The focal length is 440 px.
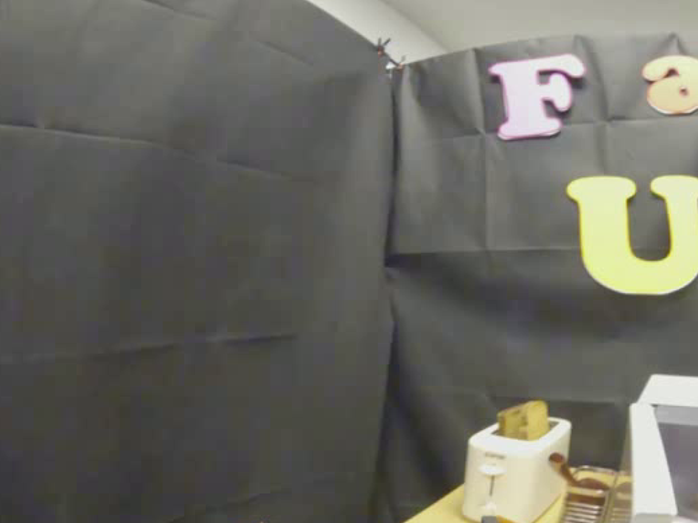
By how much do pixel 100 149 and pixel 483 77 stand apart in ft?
3.900

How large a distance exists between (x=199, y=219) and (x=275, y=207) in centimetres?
19.7

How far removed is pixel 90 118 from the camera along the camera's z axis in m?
0.678

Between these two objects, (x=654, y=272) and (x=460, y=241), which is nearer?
(x=654, y=272)

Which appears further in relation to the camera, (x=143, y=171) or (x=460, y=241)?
(x=460, y=241)

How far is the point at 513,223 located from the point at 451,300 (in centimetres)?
29.3

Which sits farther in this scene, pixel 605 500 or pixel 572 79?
pixel 572 79

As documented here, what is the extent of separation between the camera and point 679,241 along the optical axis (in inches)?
32.54

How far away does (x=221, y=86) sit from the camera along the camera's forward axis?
35.59 inches

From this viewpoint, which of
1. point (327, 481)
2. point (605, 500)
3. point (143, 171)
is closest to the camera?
point (605, 500)

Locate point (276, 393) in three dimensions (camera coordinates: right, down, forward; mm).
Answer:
(-163, 320, 884)

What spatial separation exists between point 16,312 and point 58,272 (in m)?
0.107

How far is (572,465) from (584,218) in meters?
0.732

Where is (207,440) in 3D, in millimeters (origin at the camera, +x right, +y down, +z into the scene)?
(-287, 385, 743)

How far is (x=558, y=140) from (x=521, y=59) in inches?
16.82

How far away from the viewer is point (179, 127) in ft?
2.689

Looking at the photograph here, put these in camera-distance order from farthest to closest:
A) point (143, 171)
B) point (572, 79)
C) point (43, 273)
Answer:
point (572, 79) → point (143, 171) → point (43, 273)

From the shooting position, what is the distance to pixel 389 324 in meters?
1.195

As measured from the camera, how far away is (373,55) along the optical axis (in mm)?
1372

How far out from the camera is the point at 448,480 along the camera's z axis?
42.29 inches

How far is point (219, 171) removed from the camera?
0.879 metres

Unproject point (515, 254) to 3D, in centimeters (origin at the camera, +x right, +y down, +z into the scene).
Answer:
(43.1, -3.2, 106.4)

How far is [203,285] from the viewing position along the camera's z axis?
0.813 m
